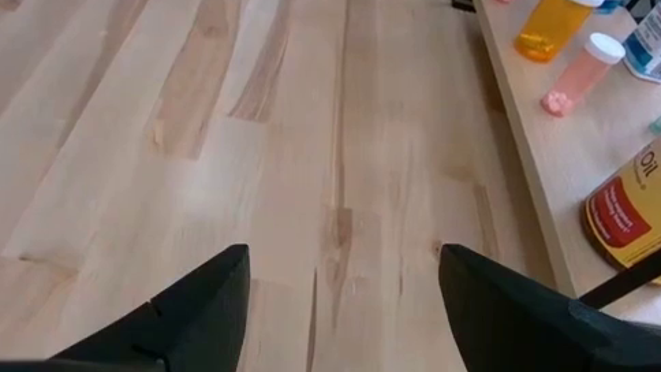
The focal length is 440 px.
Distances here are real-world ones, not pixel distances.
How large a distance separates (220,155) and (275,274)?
9.8 cm

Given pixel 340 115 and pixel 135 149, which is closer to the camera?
pixel 135 149

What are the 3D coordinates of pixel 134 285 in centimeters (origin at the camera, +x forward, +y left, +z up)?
(24.2, 10.9, -5.5)

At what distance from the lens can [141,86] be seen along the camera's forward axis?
1.101 ft

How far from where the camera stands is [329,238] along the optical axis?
0.962 ft

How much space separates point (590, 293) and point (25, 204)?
0.32m

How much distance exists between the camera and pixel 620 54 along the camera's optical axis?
1.027 feet

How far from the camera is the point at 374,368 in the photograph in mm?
247

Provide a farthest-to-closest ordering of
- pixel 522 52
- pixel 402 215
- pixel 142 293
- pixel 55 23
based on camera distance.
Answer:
1. pixel 522 52
2. pixel 55 23
3. pixel 402 215
4. pixel 142 293

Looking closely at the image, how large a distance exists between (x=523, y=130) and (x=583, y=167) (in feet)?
0.16

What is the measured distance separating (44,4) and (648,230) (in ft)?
1.54

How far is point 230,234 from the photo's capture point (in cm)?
27.7

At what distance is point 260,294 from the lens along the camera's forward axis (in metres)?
0.26

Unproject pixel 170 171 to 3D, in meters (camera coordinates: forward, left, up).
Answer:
(0.295, 0.107, 0.010)

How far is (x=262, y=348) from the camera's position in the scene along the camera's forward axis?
0.24m

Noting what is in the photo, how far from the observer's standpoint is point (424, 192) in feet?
1.11

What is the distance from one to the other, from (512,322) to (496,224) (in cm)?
27.3

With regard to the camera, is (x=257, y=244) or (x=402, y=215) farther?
(x=402, y=215)

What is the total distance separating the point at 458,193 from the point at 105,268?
0.25 m

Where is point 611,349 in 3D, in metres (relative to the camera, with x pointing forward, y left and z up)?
(0.062, -0.039, -0.023)

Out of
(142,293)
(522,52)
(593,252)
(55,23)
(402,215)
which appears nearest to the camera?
(142,293)

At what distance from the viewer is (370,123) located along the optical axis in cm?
37.2

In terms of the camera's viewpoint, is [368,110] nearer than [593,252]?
No
